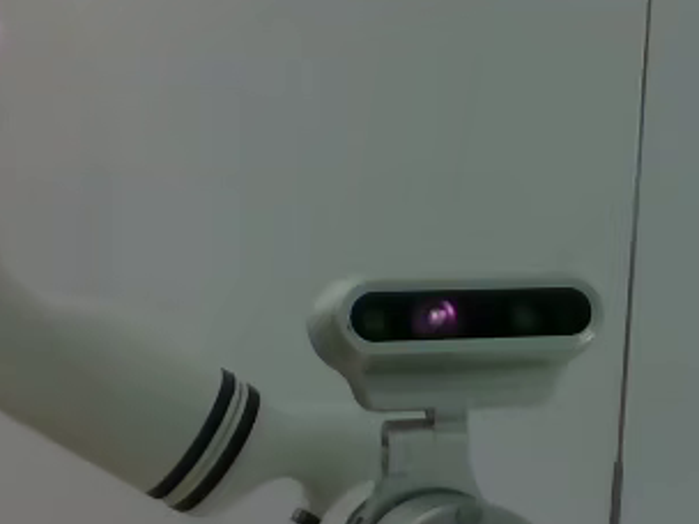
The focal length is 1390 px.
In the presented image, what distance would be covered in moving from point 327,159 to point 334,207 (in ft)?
0.092

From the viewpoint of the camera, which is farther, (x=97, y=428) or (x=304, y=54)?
(x=304, y=54)

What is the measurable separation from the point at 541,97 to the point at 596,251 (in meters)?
0.094

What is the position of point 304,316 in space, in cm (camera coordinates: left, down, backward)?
(2.6, 3.1, -81.2)

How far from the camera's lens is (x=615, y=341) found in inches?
31.32

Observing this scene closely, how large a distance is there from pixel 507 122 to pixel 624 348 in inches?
5.80

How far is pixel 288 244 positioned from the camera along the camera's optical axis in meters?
0.814

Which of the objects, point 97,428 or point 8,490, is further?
point 8,490

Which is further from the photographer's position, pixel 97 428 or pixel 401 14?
pixel 401 14

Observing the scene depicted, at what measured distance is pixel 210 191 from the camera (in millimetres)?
818

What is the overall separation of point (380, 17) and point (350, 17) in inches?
0.67

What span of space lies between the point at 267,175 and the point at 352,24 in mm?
100

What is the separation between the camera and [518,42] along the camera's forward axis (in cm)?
80.1

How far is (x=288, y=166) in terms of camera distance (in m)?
0.814

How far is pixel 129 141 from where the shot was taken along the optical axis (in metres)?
0.823

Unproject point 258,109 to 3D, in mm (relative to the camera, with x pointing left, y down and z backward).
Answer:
(51, -88, -816)

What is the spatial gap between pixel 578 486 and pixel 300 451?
28.1 cm

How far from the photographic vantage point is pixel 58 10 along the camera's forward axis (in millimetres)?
827

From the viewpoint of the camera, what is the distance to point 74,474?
0.825m

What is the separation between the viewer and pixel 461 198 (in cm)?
80.4

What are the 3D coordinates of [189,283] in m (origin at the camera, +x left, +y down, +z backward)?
(0.091, 0.013, -0.819)
